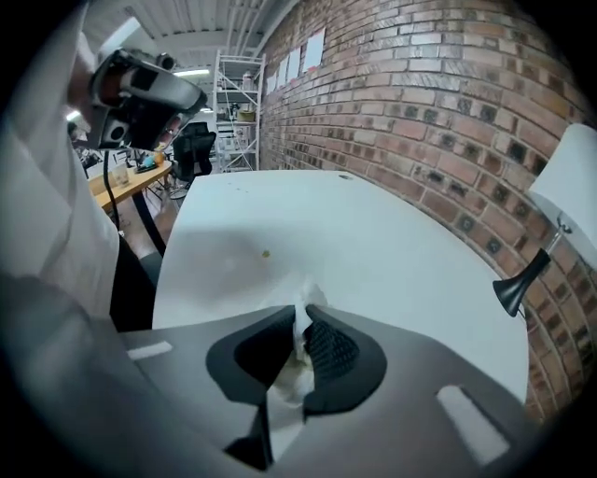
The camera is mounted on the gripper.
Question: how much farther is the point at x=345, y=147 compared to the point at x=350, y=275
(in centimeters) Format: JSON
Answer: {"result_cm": 42.1}

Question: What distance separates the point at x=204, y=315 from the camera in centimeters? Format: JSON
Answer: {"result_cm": 9.7}

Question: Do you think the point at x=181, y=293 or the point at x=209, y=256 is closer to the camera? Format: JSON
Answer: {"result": "point at x=181, y=293"}

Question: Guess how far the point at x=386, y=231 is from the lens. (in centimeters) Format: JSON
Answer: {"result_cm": 23.2}

